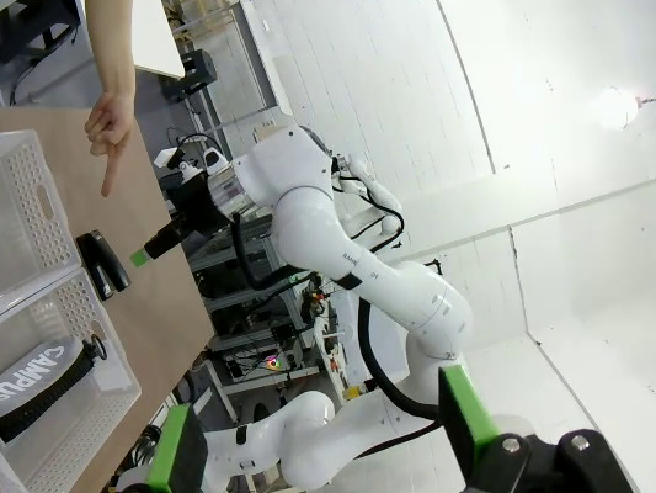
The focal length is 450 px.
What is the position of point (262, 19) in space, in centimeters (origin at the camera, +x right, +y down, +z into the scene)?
(-57.3, -208.0, 370.7)

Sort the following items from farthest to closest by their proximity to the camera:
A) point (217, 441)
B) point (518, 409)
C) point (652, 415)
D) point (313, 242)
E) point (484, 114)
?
point (484, 114)
point (518, 409)
point (652, 415)
point (217, 441)
point (313, 242)

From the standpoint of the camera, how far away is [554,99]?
3.618 meters

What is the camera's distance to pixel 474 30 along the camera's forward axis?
3538 mm

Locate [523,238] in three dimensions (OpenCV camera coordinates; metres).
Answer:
(1.888, -0.091, 4.047)

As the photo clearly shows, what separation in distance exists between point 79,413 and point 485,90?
396.9 cm

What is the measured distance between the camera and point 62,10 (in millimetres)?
1407

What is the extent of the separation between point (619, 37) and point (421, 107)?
216.9 centimetres

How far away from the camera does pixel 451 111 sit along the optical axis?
379.4cm

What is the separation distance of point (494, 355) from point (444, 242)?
1.332 meters

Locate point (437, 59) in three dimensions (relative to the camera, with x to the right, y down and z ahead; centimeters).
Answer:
(97.8, -165.4, 366.6)

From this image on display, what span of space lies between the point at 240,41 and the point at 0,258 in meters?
3.761

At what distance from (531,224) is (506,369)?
141.4 cm

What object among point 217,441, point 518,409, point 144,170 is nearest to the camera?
point 217,441

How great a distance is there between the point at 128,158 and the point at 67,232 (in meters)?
0.408

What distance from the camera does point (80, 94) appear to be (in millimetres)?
2157

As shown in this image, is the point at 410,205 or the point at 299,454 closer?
the point at 299,454

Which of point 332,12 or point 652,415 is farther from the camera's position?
point 332,12

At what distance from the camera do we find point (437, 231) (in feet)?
13.561

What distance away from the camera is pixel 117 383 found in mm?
614

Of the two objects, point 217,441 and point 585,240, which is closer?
point 217,441

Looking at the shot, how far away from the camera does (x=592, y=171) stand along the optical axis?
12.349 ft

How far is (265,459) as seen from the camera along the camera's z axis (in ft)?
2.864
